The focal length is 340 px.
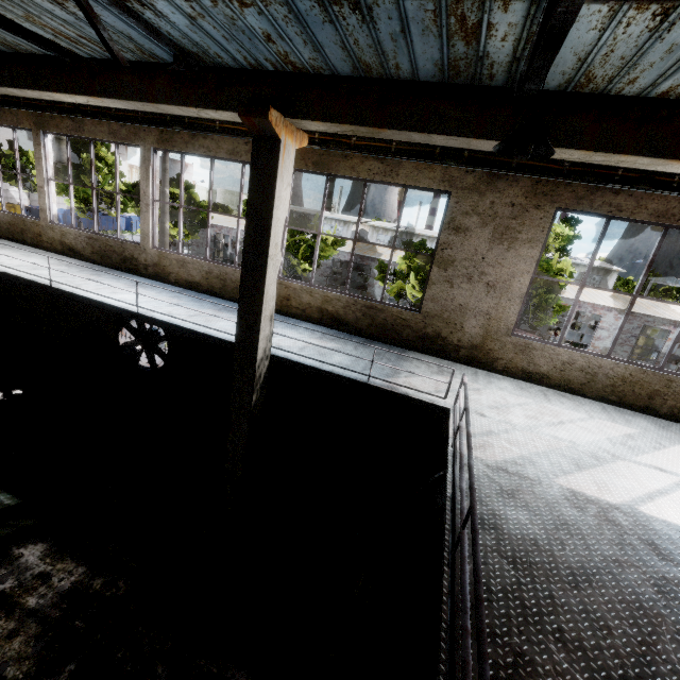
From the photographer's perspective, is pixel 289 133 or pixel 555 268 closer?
pixel 289 133

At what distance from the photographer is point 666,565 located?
3.24 meters

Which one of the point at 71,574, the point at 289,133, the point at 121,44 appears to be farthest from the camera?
the point at 121,44

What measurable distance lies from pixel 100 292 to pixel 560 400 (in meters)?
10.4

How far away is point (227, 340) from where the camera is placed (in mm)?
6664

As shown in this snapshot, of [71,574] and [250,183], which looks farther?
[71,574]

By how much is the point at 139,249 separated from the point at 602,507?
38.2ft

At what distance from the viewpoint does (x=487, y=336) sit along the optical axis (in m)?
7.50

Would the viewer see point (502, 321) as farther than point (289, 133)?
Yes

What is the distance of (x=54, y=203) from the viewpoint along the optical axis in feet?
35.6

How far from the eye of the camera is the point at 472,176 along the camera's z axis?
684 cm

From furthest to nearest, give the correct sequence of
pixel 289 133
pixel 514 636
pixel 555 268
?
pixel 555 268
pixel 289 133
pixel 514 636

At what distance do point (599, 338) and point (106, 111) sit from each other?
3096cm

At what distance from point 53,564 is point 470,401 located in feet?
26.1

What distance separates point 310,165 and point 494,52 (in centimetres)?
398

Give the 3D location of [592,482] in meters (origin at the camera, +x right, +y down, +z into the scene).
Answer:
(3.20, 1.81, 4.31)

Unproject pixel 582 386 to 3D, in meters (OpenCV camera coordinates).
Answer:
(5.10, 0.97, 7.14)

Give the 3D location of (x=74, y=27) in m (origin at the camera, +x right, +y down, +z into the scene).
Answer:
(-5.73, -6.76, 7.34)

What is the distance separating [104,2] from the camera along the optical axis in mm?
5855

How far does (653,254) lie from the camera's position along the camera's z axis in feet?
20.6

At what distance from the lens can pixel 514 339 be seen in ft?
24.1

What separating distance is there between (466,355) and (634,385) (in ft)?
10.6

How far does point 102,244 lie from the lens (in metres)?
10.3
